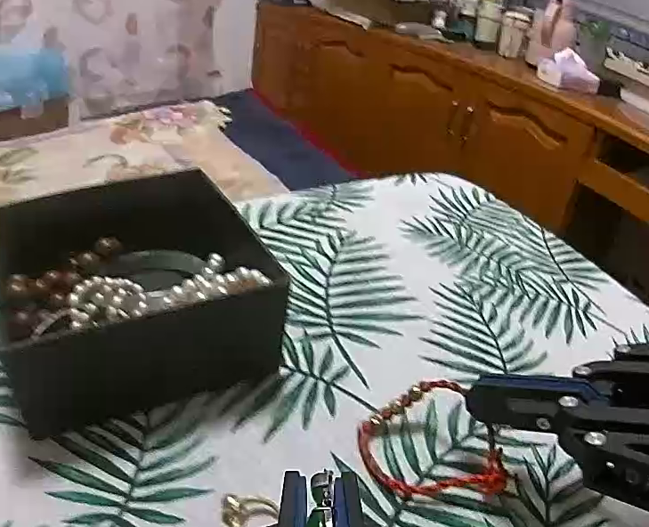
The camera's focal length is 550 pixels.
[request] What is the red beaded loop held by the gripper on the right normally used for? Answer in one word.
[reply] Adornment
[request] I'd like to know which is nearer the camera: the surface at column 86, row 39 or the wooden cabinet at column 456, row 104.
[reply] The wooden cabinet at column 456, row 104
[request] Estimate how far from the lens the black box at column 144, row 362 is.
[reply] 22.0 cm
[request] Can you estimate how far the surface at column 458, row 353 is from the wooden cabinet at column 456, row 104?
[reply] 134.6 cm
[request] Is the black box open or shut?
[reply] It is open.
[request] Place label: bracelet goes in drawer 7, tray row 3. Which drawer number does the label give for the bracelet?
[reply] The label gives drawer 7 for the bracelet.
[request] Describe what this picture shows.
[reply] A gripper holds a red beaded bracelet over a table with a leaf-patterned cloth, beside a dark box of beaded jewelry, with a wooden cabinet in the background.
